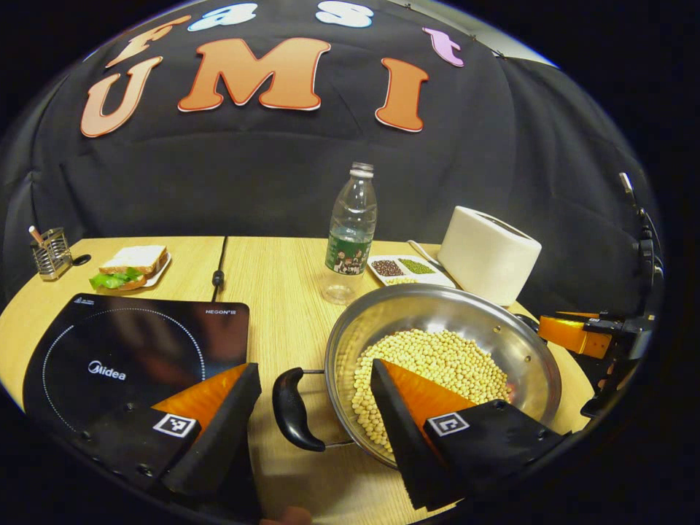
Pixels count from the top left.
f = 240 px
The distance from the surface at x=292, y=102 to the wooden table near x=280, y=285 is 498 mm.
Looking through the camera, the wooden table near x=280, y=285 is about 349 mm away.
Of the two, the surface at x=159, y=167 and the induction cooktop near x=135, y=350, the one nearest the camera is the induction cooktop near x=135, y=350.
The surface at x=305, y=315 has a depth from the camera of 299 mm.
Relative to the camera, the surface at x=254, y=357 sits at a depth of 214 mm.
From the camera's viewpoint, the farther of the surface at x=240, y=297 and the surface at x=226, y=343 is the surface at x=240, y=297.
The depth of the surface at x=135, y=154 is 356 mm.
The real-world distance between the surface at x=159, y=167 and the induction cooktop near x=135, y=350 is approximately 564 mm.
